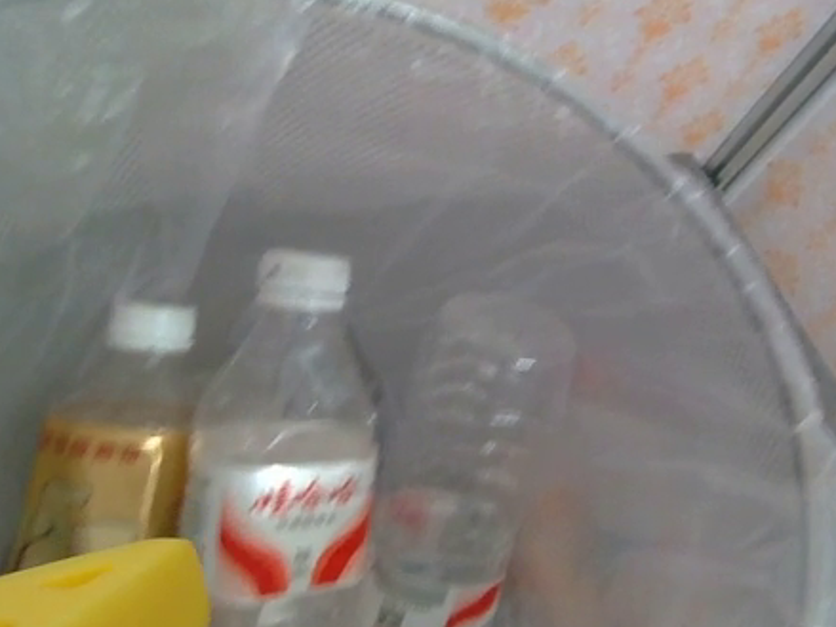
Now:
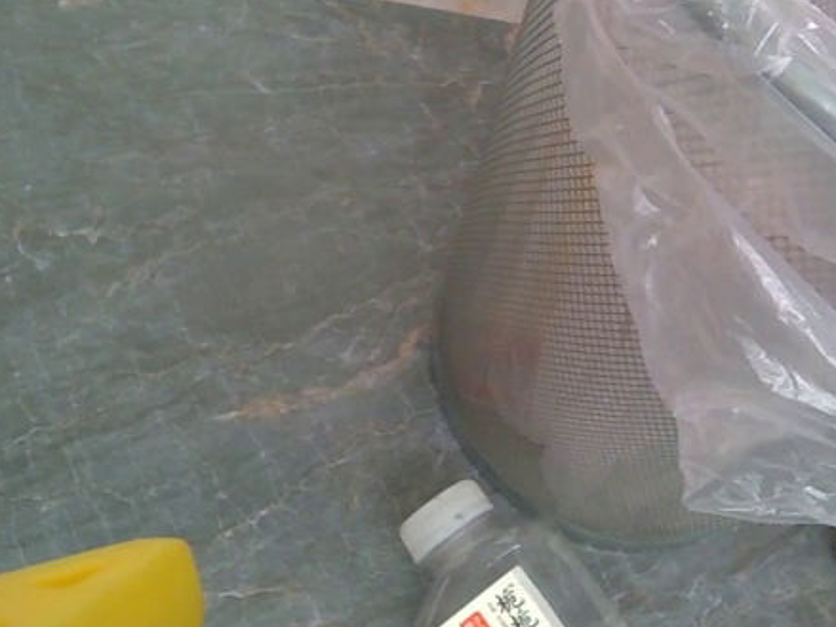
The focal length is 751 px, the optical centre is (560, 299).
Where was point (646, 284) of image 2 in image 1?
out of view
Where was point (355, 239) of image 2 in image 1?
out of view
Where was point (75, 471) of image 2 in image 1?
out of view
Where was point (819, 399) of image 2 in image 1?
out of view
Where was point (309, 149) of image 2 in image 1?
out of view
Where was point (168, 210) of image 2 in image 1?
out of view
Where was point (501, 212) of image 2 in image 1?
out of view
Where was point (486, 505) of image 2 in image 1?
out of view
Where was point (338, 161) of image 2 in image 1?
out of view
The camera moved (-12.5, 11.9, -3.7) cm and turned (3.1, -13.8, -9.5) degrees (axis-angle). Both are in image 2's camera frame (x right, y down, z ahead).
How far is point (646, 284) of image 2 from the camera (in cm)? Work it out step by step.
Same point in image 1: out of view, so can't triangulate
Depth ≈ 18.2 cm
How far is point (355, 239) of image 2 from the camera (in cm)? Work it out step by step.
Same point in image 1: out of view, so can't triangulate
Depth ≈ 41.8 cm
